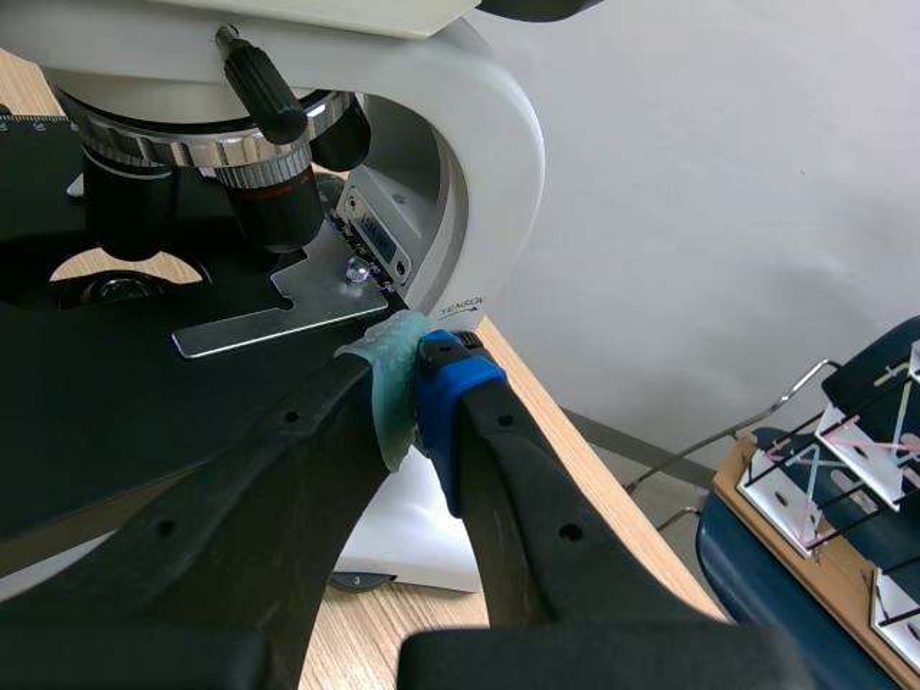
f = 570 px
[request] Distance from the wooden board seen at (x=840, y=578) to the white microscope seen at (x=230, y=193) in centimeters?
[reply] 117.4
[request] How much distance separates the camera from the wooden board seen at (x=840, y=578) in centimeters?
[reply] 96.5
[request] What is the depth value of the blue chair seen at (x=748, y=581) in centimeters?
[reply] 90.2
